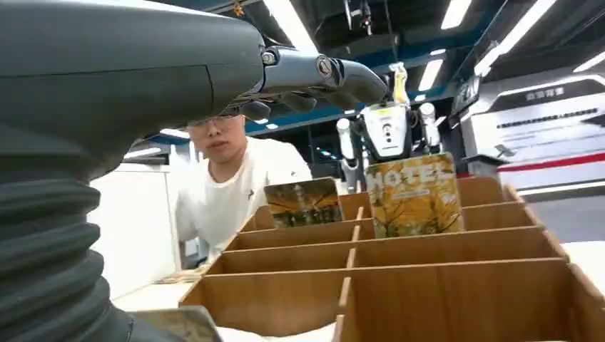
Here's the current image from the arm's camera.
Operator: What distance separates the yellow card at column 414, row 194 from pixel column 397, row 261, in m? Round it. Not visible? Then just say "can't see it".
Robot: 0.04 m.
